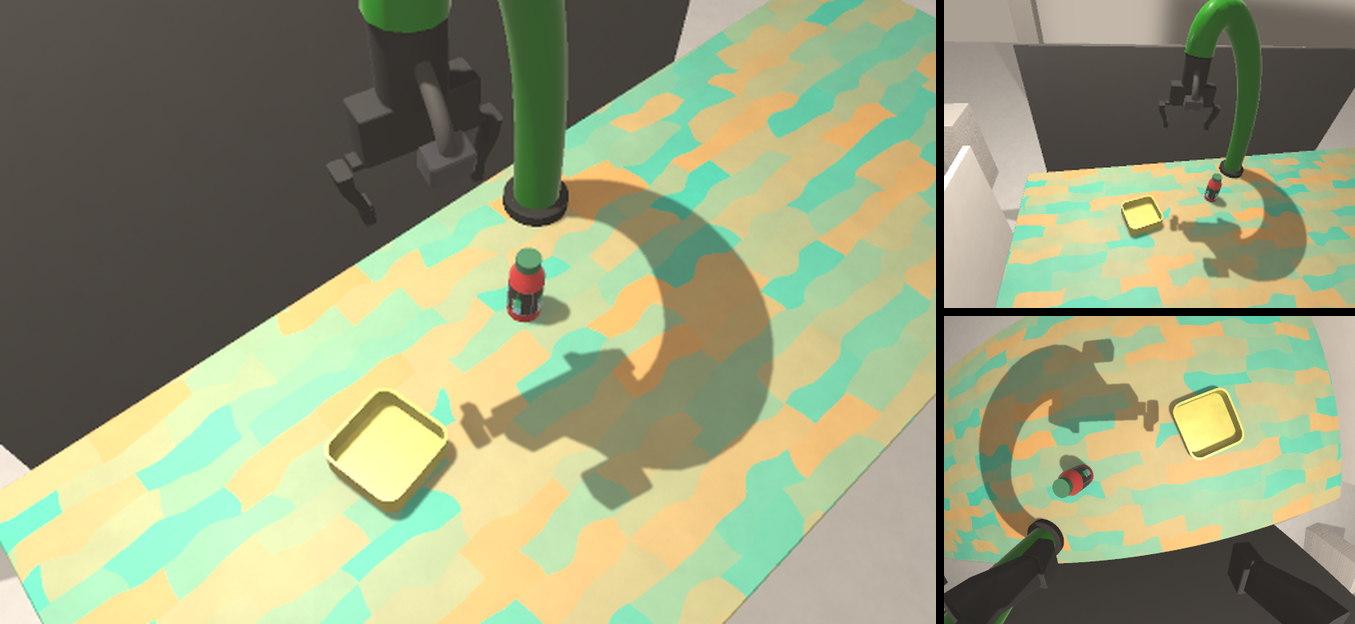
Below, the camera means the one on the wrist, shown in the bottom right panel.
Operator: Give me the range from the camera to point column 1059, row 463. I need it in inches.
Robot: 15.1
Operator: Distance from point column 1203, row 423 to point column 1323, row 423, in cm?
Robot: 31.1
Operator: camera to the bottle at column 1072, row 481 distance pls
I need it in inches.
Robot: 11.9
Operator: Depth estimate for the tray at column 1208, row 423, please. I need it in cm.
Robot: 36.1
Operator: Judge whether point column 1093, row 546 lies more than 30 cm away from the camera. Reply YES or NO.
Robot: YES
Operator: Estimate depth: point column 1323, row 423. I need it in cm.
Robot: 35.1
